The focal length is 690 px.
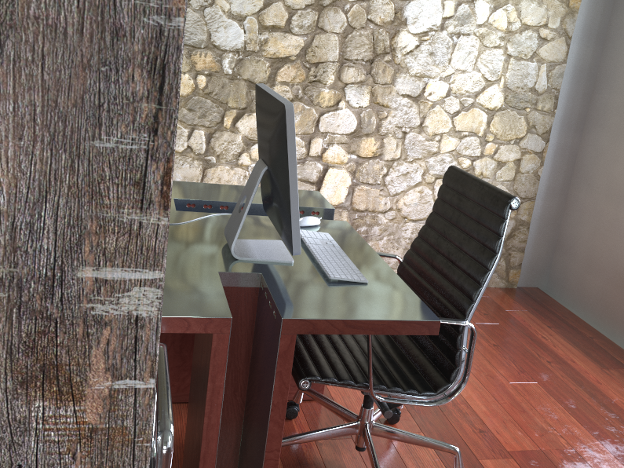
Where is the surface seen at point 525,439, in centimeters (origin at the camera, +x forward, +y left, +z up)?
(268, -83, -79)

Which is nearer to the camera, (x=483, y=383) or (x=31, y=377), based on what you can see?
(x=31, y=377)

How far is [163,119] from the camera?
71 cm

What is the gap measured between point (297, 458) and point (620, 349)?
211cm

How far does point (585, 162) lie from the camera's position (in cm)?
412

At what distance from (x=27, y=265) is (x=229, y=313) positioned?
963mm

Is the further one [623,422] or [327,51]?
[327,51]

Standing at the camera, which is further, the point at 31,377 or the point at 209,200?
the point at 209,200

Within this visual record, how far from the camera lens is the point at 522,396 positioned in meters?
3.01

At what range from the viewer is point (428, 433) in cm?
264

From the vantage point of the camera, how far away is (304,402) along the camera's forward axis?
9.00 feet

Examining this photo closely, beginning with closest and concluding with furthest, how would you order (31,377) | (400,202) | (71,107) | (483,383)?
(71,107)
(31,377)
(483,383)
(400,202)

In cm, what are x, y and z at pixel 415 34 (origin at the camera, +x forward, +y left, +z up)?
(370, -56, 107)

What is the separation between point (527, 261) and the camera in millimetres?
4350

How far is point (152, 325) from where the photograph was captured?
2.55 feet

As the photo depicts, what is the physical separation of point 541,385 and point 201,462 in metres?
1.90

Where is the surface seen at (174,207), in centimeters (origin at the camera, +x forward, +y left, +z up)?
(246, 48, 9)

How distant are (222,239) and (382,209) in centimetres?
192

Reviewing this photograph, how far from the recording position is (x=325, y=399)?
248 centimetres

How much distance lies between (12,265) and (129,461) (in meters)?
0.27

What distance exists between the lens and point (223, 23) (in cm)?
345

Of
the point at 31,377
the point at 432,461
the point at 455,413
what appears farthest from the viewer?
the point at 455,413

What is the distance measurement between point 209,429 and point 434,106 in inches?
103
